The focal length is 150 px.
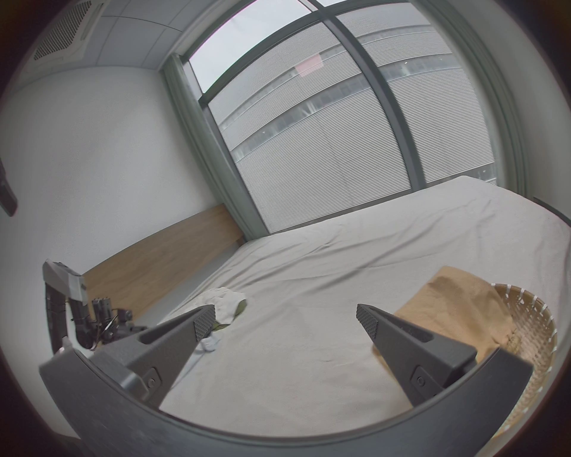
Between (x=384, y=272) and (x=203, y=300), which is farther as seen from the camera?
(x=203, y=300)

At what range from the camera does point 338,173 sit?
3.688ft

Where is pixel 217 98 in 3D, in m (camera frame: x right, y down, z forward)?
(-0.689, -1.343, 1.214)

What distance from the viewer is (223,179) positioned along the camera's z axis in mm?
1333

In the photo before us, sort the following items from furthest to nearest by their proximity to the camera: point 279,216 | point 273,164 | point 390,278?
point 279,216 > point 273,164 > point 390,278

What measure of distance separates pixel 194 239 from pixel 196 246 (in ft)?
0.192

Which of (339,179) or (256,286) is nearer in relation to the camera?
(256,286)

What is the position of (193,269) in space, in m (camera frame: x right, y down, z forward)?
(-0.688, 0.305, 1.043)

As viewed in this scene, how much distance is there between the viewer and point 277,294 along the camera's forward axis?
0.563m

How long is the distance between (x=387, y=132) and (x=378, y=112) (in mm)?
161

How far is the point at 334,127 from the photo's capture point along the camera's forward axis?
1001 millimetres

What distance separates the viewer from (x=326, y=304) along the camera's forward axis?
41.3 cm

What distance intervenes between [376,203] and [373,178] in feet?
0.624

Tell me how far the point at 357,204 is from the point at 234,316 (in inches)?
44.26

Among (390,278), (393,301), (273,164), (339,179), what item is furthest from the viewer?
(273,164)

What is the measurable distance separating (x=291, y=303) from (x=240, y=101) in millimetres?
1637

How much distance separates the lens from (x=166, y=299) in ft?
2.687

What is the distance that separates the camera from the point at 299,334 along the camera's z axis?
1.170 ft

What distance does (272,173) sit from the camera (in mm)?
1330

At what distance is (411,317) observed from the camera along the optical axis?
0.543ft

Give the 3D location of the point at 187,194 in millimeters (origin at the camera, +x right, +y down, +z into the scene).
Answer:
(-894, -321, 1253)

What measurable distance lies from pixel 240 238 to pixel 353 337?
1.432 meters

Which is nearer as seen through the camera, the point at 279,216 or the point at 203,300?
the point at 203,300
